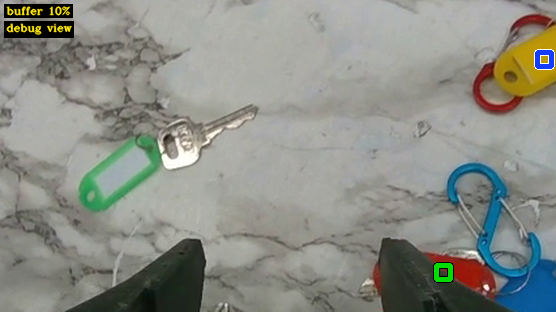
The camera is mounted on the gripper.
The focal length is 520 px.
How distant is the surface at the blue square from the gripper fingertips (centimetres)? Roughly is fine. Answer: 14
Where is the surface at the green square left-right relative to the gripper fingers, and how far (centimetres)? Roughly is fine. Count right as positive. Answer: +3
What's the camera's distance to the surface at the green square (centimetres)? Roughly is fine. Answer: 11
